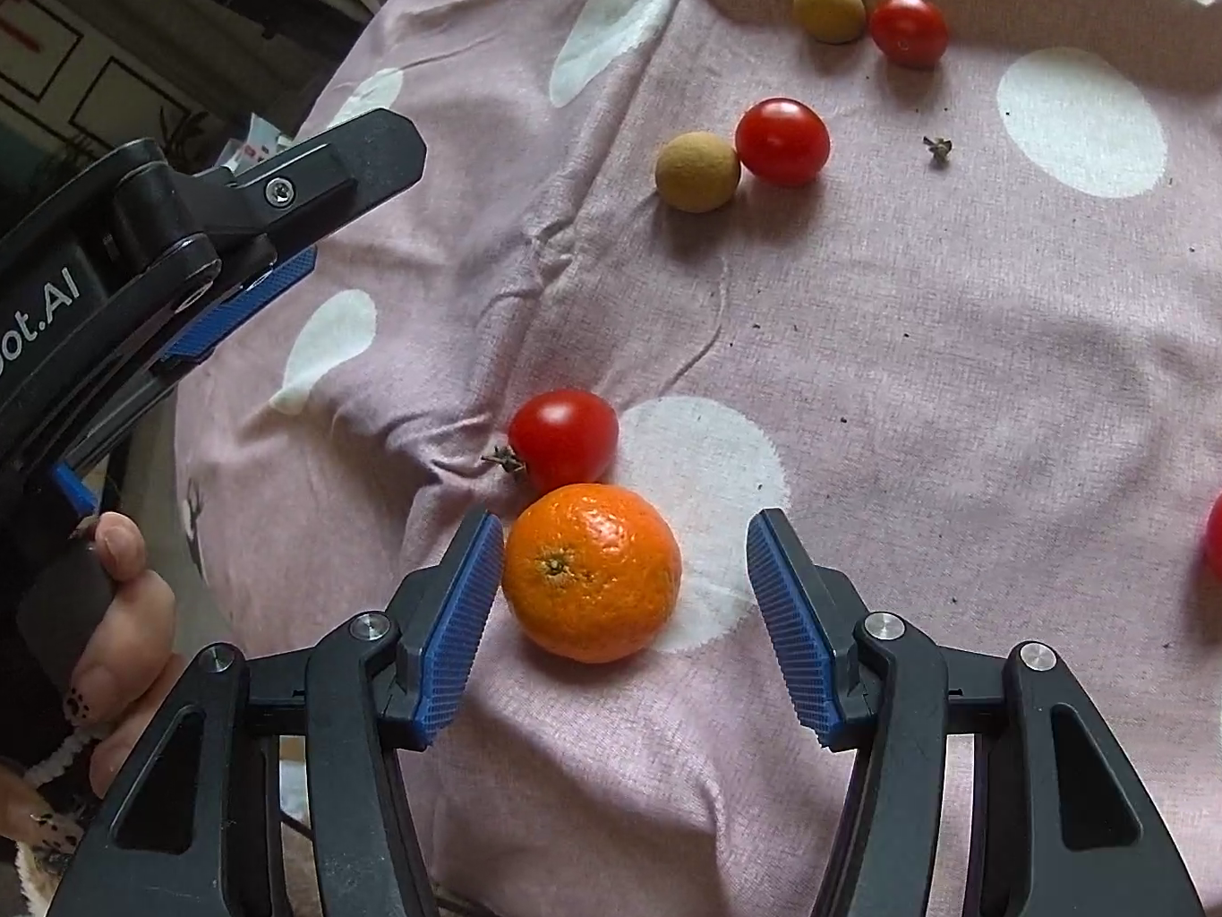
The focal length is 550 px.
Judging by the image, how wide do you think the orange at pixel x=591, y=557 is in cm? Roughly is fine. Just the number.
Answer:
4
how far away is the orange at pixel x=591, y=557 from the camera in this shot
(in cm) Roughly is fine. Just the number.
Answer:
11
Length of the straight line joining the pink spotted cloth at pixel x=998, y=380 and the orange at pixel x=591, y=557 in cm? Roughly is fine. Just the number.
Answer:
11
